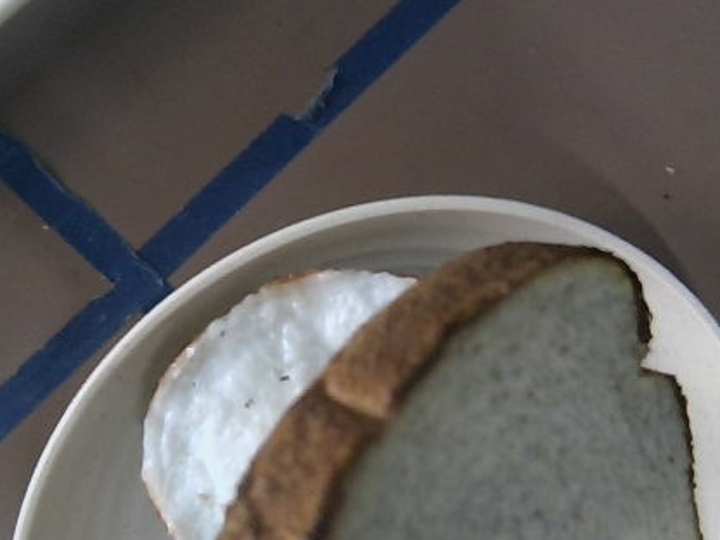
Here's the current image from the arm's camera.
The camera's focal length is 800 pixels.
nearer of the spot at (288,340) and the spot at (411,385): The spot at (411,385)
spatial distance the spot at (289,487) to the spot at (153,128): 0.107 metres
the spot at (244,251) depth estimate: 0.172 metres
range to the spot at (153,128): 0.189 metres
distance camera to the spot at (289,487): 0.112 metres
